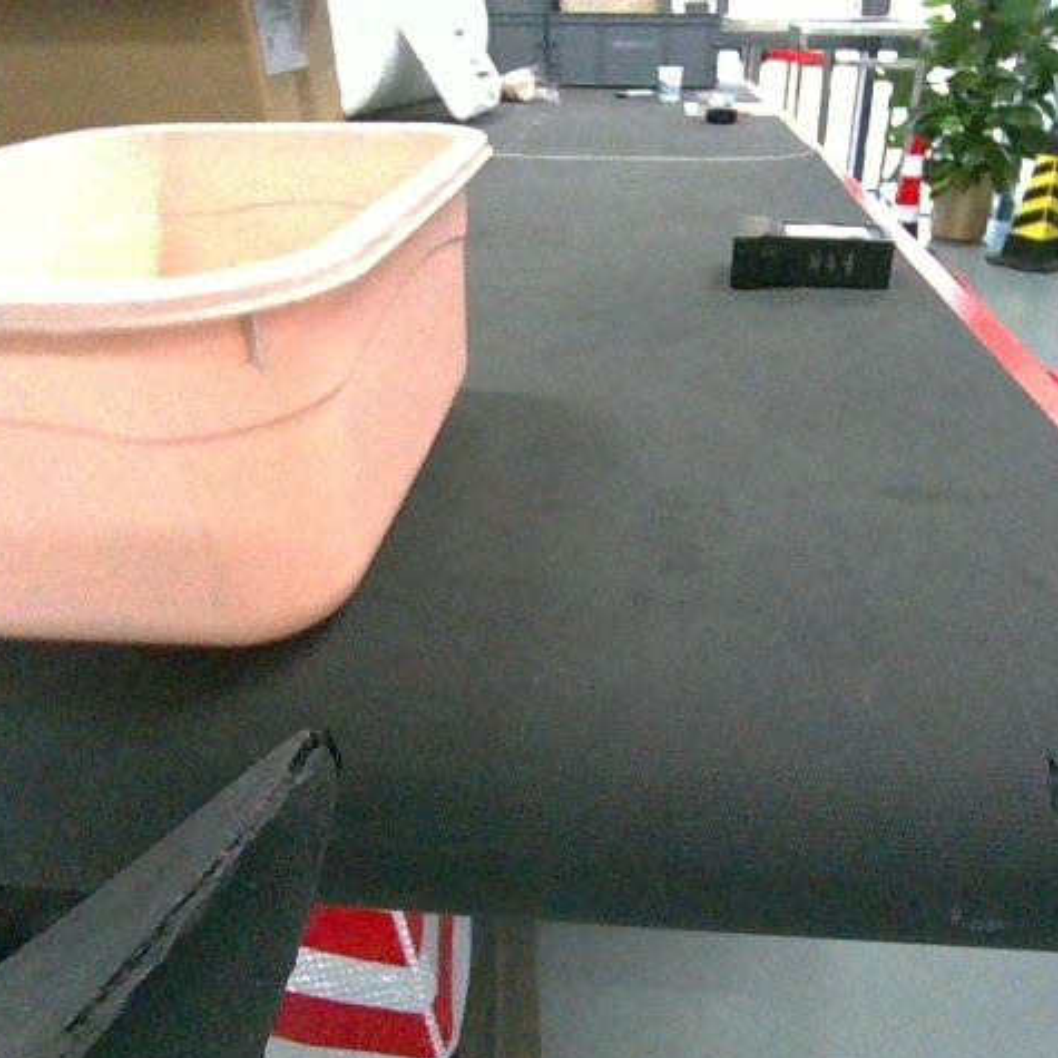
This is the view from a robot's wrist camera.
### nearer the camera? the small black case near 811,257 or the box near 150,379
I'd say the box.

